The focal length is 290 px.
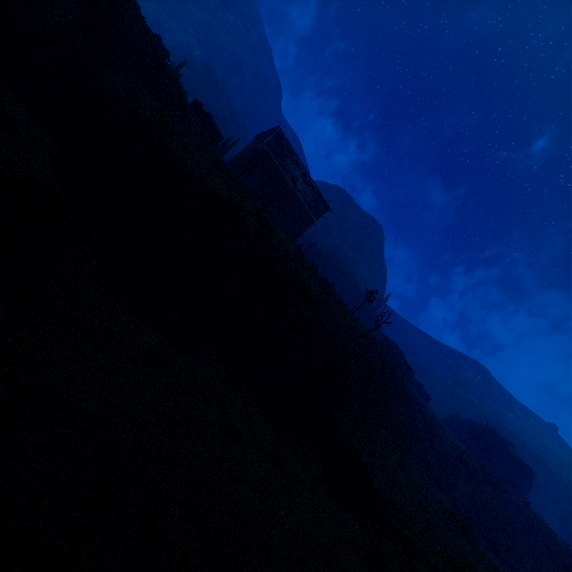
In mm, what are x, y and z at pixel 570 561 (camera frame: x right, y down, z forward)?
(23094, 22369, 23203)

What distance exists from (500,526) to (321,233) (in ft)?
164

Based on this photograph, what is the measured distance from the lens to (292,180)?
29891 mm

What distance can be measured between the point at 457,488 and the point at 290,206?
30.6 m

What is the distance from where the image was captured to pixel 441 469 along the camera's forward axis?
26.0m

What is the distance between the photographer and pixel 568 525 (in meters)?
43.2

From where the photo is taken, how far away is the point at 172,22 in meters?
75.0

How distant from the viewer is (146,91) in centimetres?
1534

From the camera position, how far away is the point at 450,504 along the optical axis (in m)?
23.4

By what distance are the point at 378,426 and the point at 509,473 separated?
99.8 feet

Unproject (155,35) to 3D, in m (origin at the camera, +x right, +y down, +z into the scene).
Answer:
(-8.29, -15.98, 18.23)

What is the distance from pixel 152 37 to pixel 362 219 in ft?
215

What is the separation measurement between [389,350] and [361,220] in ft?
156

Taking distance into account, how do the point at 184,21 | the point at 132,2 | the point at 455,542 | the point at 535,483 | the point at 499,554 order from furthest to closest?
the point at 184,21 > the point at 535,483 > the point at 499,554 > the point at 132,2 > the point at 455,542

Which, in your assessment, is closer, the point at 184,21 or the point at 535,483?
the point at 535,483

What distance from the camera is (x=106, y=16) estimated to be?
12961 mm

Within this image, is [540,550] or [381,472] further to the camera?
[540,550]

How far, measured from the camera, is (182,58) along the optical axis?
195ft

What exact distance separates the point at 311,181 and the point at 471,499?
32820mm

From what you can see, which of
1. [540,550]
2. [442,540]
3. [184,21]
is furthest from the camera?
[184,21]

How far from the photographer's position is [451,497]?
24.1m

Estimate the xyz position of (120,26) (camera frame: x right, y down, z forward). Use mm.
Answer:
(-7957, -12461, 13727)

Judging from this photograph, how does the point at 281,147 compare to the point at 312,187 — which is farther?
the point at 312,187
